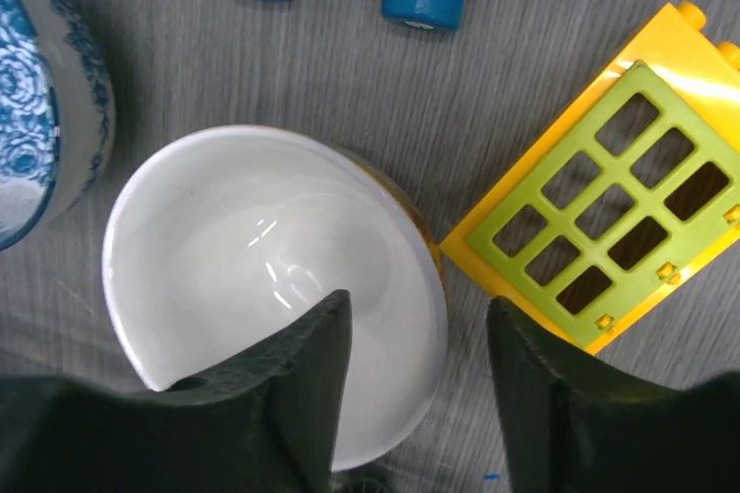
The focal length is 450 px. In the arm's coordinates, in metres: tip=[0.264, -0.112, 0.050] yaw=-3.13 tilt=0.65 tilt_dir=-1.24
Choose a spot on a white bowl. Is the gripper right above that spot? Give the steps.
White bowl: pixel (255, 224)
Where the gripper would land: (442, 271)
Gap right in the picture: about -0.067 m
Gap up in the picture: about 0.023 m
Picture right, in the arm's axes = (cos(yaw), sin(yaw)) = (cos(-3.13), sin(-3.13)) = (-1.000, -0.012)
Picture up, in the arm's axes = (-sin(yaw), cos(yaw)) = (0.012, -1.000)
Move = gap right * picture right + gap up * picture up = -0.067 * (-1.000, -0.012) + 0.023 * (0.012, -1.000) = (0.067, -0.022) m
Target = tip + move = (0.264, -0.112) + (0.067, -0.022) = (0.331, -0.134) m
Length of the move = sqrt(0.067^2 + (-0.022)^2) = 0.071 m
Lined up (within 0.02 m)? 0.071 >= 0.02, so no
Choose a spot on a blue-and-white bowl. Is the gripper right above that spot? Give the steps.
Blue-and-white bowl: pixel (56, 109)
Where the gripper would land: (442, 271)
Gap right in the picture: about -0.109 m
Gap up in the picture: about 0.063 m
Picture right, in the arm's axes = (cos(yaw), sin(yaw)) = (cos(-3.13), sin(-3.13)) = (-1.000, -0.012)
Picture up, in the arm's axes = (-sin(yaw), cos(yaw)) = (0.012, -1.000)
Move = gap right * picture right + gap up * picture up = -0.109 * (-1.000, -0.012) + 0.063 * (0.012, -1.000) = (0.110, -0.062) m
Target = tip + move = (0.264, -0.112) + (0.110, -0.062) = (0.374, -0.174) m
Length of the move = sqrt(0.110^2 + (-0.062)^2) = 0.126 m
Lined up (within 0.02 m)? 0.126 >= 0.02, so no
